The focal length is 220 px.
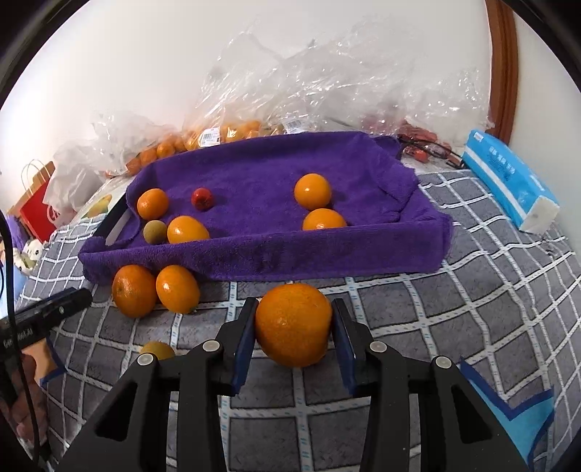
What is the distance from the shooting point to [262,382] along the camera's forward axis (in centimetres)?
10.8

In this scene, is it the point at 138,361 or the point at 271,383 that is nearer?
the point at 138,361

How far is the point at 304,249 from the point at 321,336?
0.200 feet

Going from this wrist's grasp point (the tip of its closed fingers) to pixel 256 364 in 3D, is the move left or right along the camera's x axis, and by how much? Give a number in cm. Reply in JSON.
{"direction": "left", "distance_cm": 2.3}

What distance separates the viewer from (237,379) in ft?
0.218

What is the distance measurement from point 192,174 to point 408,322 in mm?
315

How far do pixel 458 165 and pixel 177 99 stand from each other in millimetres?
570

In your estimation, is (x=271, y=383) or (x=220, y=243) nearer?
(x=271, y=383)

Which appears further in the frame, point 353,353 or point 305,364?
point 305,364

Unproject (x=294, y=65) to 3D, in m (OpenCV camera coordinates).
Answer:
(0.000, -0.324, 0.300)

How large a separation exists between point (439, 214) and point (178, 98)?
0.538 meters

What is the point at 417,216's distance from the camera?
15.2 centimetres

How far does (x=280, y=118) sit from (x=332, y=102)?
0.092 m

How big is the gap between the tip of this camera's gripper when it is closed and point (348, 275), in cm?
4.7

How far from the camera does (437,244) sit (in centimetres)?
13.8

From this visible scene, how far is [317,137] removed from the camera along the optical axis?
11.04 inches

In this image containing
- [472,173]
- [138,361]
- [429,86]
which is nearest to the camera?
[138,361]

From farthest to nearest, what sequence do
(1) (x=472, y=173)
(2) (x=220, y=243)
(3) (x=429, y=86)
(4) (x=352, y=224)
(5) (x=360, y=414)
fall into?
(3) (x=429, y=86)
(1) (x=472, y=173)
(4) (x=352, y=224)
(2) (x=220, y=243)
(5) (x=360, y=414)

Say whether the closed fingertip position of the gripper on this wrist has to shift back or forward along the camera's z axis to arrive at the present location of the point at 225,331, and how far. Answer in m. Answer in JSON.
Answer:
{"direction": "back", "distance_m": 0.043}

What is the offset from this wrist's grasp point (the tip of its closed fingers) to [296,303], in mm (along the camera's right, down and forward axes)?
(0, -11, -30)

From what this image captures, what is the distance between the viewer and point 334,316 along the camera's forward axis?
0.333 ft

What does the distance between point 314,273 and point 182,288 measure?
9.1 centimetres

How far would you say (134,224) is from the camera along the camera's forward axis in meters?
0.218

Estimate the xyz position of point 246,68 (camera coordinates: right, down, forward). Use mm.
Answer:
(-86, -319, 297)

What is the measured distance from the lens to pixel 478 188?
0.666 feet

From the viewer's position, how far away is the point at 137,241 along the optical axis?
201 millimetres

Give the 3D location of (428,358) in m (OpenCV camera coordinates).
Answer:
(0.080, 0.067, 0.105)
